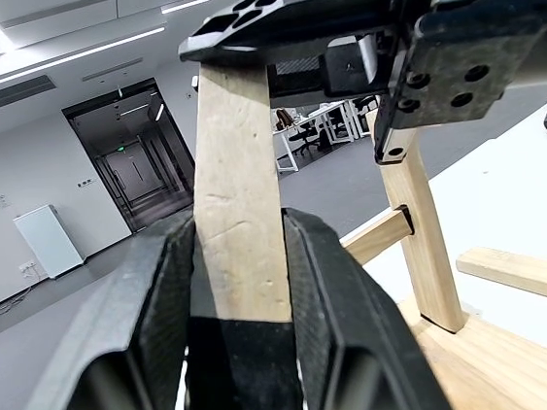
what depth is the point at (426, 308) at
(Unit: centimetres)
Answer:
31.9 centimetres
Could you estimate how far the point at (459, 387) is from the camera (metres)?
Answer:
0.251 metres
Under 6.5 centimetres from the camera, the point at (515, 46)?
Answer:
no
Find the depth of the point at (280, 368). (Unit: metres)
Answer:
0.071 metres
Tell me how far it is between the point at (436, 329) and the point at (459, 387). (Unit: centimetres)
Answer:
6.6 centimetres
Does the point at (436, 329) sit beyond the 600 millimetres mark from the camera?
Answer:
no
